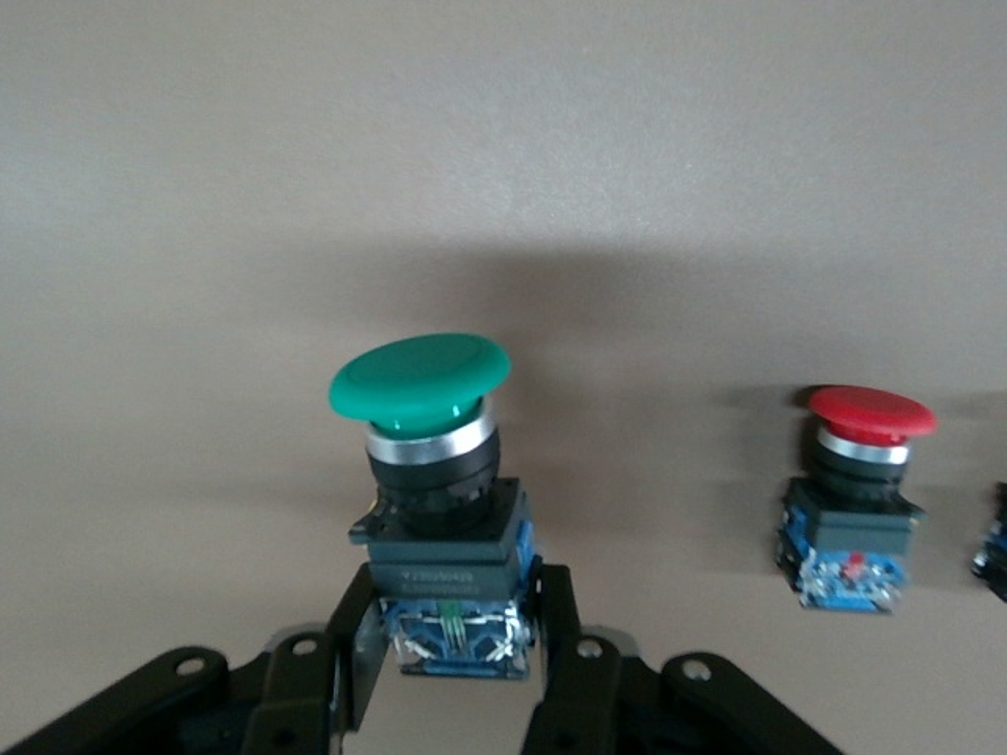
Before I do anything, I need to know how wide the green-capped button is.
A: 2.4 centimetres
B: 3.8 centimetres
B
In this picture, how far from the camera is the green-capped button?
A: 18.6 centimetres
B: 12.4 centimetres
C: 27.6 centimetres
B
